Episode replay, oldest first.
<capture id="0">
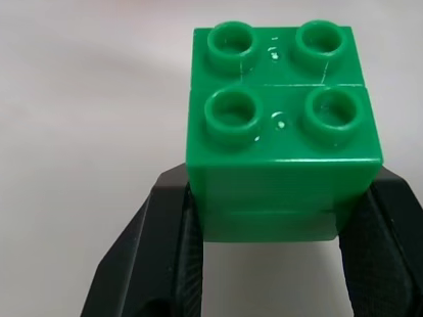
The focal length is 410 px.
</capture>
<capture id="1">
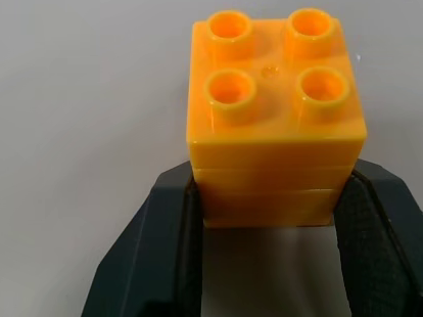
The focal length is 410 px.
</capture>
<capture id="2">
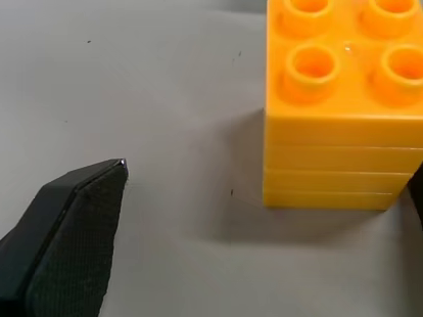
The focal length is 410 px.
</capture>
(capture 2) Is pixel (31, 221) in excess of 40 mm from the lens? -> Yes
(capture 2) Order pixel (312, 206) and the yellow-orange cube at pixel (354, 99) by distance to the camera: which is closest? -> The yellow-orange cube at pixel (354, 99)
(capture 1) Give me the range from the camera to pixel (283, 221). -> 91 mm
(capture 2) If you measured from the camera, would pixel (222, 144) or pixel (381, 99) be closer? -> Pixel (381, 99)
